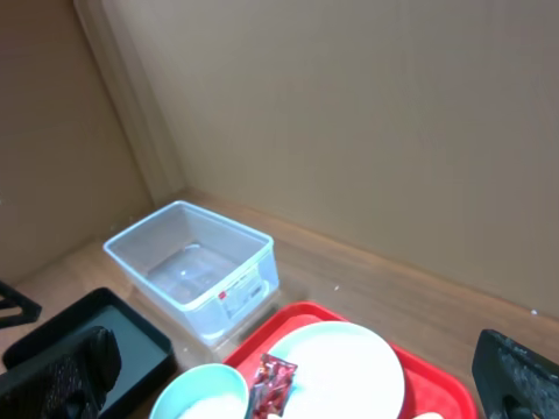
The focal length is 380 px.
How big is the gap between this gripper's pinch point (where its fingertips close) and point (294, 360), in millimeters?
458

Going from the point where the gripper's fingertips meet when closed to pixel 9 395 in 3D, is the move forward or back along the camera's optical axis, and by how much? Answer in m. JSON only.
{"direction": "back", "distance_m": 0.032}

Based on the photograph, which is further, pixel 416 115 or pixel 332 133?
pixel 332 133

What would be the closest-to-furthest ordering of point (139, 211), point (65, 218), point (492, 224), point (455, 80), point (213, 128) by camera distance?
point (455, 80) → point (492, 224) → point (213, 128) → point (65, 218) → point (139, 211)

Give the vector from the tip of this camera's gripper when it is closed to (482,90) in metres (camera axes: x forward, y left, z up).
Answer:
(0.317, -0.224, 0.168)

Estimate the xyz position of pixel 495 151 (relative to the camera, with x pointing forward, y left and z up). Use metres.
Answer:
(0.435, -0.256, 0.068)

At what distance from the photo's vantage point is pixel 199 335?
58.2 cm

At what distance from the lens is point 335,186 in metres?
0.67

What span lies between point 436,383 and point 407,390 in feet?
0.12

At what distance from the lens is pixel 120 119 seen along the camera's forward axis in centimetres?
97.4

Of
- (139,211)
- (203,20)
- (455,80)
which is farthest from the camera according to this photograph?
(139,211)

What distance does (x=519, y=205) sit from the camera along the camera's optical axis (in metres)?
0.45

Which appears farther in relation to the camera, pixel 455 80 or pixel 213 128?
pixel 213 128

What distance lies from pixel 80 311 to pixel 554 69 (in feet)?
2.56

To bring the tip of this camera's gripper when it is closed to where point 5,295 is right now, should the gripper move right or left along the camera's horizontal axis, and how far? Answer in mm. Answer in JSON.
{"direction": "left", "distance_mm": 235}

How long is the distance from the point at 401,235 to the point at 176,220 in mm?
466

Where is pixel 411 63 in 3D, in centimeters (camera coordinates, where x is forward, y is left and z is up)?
(45.6, -16.2, 17.9)

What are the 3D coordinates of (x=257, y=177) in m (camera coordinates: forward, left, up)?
(0.830, 0.046, 0.070)

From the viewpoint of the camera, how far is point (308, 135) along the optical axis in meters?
0.65

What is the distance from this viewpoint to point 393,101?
500 mm

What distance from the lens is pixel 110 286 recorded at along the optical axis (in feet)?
2.57

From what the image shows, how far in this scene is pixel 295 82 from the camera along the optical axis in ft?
2.00

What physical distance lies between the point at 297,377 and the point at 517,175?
371 millimetres

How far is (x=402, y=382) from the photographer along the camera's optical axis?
43.4cm

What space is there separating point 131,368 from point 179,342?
7.8cm

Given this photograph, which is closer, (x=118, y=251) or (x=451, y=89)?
(x=451, y=89)

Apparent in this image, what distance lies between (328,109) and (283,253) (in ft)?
0.96
